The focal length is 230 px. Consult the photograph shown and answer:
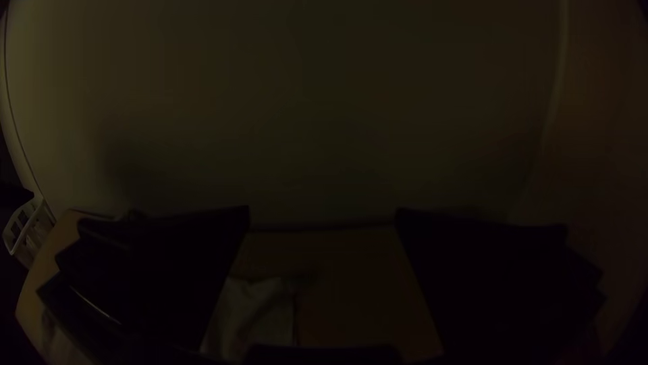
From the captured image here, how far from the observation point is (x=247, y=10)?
9.74 inches

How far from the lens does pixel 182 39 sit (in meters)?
0.256

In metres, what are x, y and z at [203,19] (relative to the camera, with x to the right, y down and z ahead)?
(-0.162, -0.182, 0.246)

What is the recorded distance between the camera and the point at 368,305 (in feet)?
0.885

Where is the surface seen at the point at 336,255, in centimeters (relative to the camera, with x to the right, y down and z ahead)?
(2.2, 16.5, 35.4)

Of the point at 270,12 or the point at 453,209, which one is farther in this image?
the point at 453,209

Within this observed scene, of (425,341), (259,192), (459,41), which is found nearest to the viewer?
(425,341)

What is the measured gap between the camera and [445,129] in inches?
13.79

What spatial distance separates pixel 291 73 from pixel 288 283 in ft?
0.998

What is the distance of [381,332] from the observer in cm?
23.1

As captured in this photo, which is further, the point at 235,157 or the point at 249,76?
the point at 235,157

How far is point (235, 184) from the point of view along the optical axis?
38.2 cm

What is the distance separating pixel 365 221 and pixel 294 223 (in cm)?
13.9

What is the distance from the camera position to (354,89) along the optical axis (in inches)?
12.27

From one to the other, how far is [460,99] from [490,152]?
155mm

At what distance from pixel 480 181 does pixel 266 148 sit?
0.439 m

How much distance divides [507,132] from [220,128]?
0.532 metres

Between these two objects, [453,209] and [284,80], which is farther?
[453,209]

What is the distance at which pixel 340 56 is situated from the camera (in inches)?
11.32

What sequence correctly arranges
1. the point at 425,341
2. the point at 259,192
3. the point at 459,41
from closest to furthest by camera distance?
the point at 425,341, the point at 459,41, the point at 259,192

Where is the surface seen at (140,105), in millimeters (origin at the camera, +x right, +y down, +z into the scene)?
(-309, -84, 298)

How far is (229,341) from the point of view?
0.218 m

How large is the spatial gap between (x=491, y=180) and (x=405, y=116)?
0.294 meters
